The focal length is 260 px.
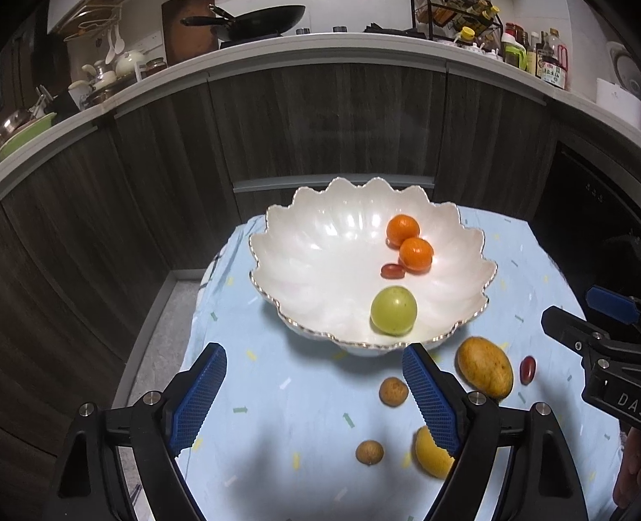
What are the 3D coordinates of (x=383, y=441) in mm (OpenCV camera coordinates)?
(57, 155, 179)

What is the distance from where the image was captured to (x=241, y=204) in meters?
0.74

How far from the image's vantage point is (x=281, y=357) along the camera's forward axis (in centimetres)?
24.5

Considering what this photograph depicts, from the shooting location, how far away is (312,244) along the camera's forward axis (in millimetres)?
356

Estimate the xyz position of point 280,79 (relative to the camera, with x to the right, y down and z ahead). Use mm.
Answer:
(-89, -430, 496)

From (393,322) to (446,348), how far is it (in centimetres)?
7.6

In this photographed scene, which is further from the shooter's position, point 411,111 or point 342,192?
point 411,111

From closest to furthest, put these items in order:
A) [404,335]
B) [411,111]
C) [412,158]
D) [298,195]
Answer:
[404,335] → [298,195] → [411,111] → [412,158]

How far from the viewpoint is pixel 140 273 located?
2.444 ft

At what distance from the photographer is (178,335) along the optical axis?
32.19 inches

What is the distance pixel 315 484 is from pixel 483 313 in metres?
0.27

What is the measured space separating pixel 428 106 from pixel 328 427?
678 millimetres

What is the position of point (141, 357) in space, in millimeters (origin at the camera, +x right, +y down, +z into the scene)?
(-642, 338, 713)

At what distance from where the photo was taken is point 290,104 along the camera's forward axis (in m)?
0.54

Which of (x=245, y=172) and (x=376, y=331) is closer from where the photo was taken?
(x=376, y=331)

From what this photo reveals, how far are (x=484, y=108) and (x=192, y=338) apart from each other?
2.615 feet

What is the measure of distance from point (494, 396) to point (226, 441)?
10.07 inches

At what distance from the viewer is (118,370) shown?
57.3cm

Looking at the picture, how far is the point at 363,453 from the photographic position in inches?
6.31

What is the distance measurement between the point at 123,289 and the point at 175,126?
1.734 ft

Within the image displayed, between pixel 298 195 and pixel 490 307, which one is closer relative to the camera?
pixel 490 307

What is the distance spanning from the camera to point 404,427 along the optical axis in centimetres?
18.7

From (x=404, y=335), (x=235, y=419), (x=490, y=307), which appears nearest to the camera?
(x=235, y=419)
